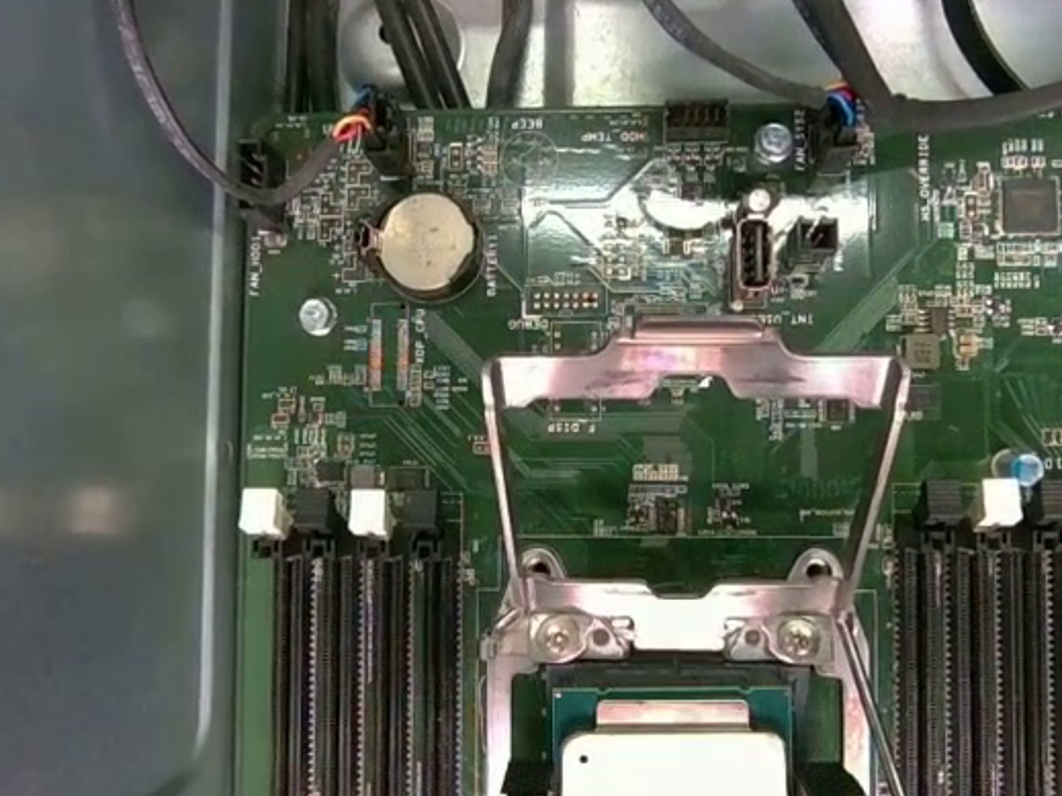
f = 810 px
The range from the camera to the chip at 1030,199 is 0.163 meters.
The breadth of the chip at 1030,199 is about 0.011 meters.
